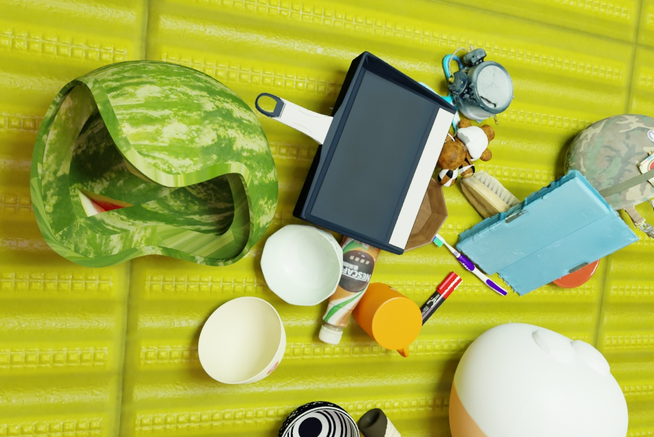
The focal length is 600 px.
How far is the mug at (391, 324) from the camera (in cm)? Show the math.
Edges: (359, 300), (417, 335)
Actual size parallel to the image plane ≈ 10.2 cm
Size in pixels = √((417 - 359)² + (335 - 300)²) = 68 px
Distance from the camera = focal length · actual size / size in pixels = 600 · 10.2 / 68 = 90.0 cm
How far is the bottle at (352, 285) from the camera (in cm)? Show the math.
Edges: (362, 242), (327, 344)
Actual size parallel to the image plane ≈ 15.9 cm
Size in pixels = √((362 - 327)² + (344 - 242)²) = 108 px
Distance from the camera = focal length · actual size / size in pixels = 600 · 15.9 / 108 = 88.3 cm
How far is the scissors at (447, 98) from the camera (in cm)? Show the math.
Edges: (419, 81), (454, 130)
Actual size parallel to the image plane ≈ 9.5 cm
Size in pixels = √((454 - 419)² + (130 - 81)²) = 60 px
Distance from the camera = focal length · actual size / size in pixels = 600 · 9.5 / 60 = 95.0 cm
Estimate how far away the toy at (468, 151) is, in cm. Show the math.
Edges: (466, 118), (466, 177)
Actual size parallel to the image plane ≈ 9.2 cm
Size in pixels = 177 - 118 = 59 px
Distance from the camera = focal length · actual size / size in pixels = 600 · 9.2 / 59 = 93.6 cm
